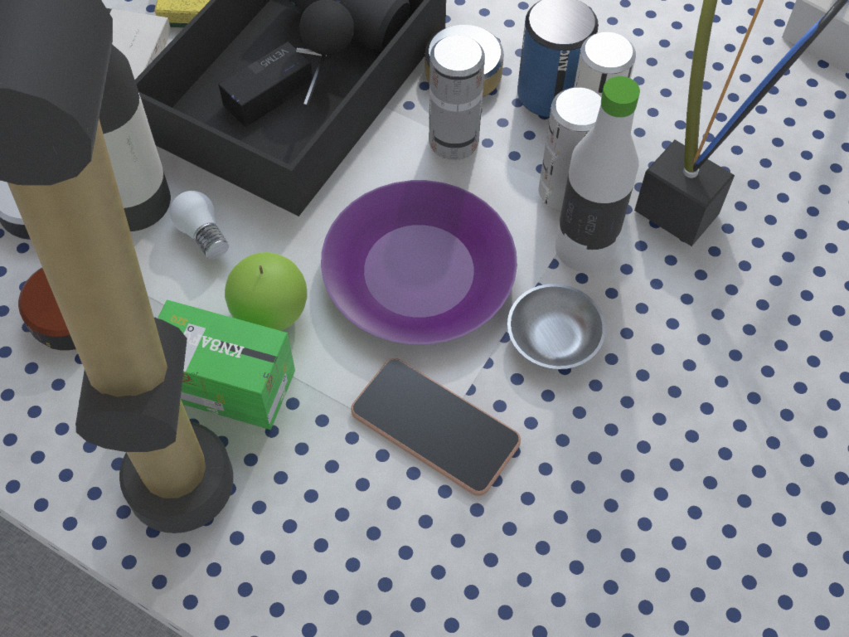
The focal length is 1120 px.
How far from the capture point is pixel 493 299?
1.065 m

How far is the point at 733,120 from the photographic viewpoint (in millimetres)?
1006

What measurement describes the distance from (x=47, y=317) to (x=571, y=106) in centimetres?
52.2

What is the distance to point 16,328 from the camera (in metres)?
1.069

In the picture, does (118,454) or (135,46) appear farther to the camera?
(135,46)

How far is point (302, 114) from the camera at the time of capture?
3.935 feet

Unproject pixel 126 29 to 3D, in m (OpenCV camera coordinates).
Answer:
(-0.328, -0.318, 1.233)

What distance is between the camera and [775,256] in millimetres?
1116

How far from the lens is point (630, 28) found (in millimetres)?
1271

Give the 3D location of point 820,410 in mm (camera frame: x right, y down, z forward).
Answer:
(364, 85, 1030)

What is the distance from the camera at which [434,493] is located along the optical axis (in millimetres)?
988

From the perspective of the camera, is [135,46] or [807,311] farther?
[135,46]

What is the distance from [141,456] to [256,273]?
0.721ft

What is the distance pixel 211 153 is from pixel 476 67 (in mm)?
282

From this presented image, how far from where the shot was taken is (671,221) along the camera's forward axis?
111.3 cm

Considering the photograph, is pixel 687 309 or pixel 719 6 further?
pixel 719 6

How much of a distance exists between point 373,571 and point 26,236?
0.486m

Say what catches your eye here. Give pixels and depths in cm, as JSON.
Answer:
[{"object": "box", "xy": [232, 364], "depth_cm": 96.7}]
